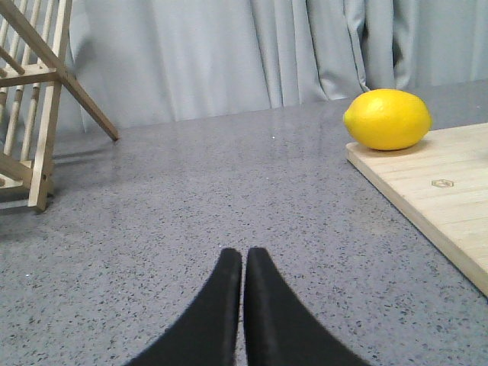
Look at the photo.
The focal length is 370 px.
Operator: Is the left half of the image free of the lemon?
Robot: Yes.
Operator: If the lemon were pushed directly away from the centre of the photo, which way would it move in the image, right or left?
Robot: Right.
